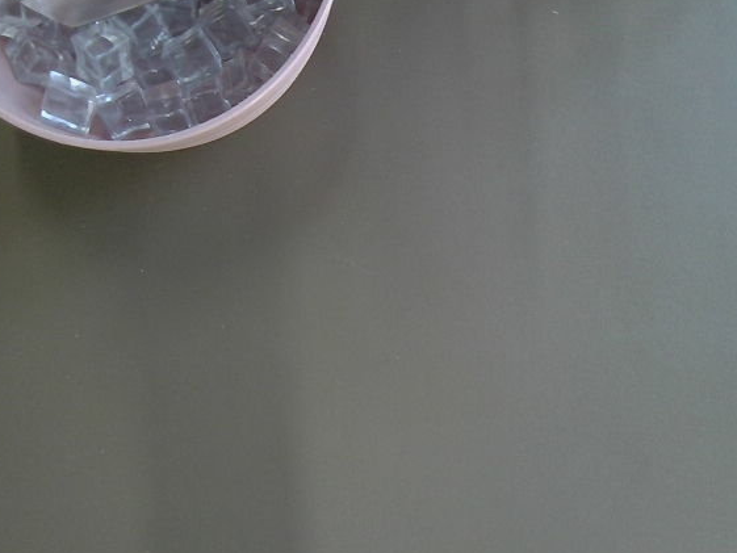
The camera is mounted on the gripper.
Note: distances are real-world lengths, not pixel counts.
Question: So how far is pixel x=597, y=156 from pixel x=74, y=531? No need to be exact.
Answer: approximately 376 millimetres

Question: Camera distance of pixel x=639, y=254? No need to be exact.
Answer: approximately 354 millimetres

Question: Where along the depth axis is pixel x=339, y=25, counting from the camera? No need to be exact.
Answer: approximately 362 millimetres

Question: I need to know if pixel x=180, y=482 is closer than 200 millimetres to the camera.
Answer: nope

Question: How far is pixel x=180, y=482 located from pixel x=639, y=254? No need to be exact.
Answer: approximately 298 millimetres

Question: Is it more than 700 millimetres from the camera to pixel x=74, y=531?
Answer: nope

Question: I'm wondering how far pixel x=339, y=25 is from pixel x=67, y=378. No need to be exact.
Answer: approximately 263 millimetres

